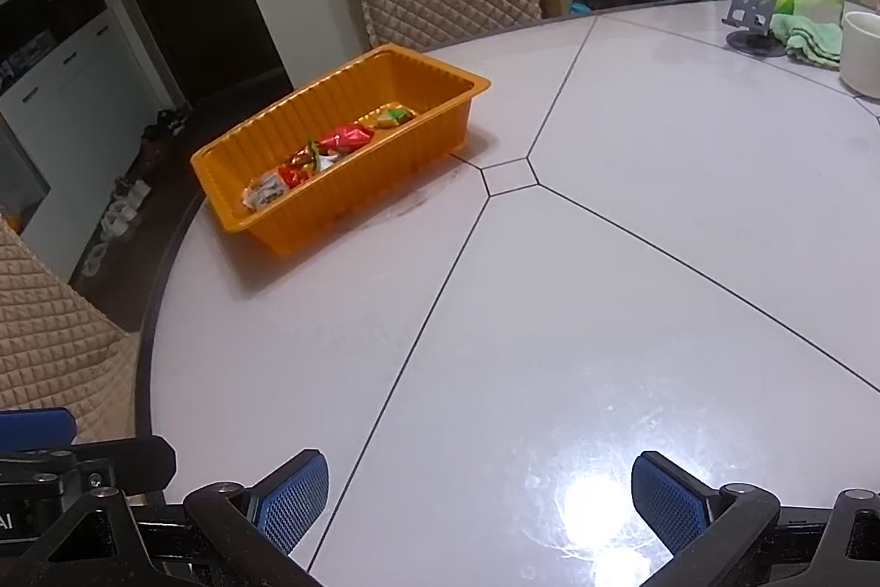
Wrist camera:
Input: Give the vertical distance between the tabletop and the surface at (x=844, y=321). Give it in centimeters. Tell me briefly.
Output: Its height is 0.0 cm.
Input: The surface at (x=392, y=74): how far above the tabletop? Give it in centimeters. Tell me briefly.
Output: Its height is 4.0 cm.
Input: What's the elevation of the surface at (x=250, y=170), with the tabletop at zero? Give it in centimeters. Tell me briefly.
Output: Its height is 2.1 cm.
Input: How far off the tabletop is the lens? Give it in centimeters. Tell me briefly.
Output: It's 29.5 cm up.
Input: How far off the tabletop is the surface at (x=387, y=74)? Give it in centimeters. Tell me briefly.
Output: It's 4.1 cm up.
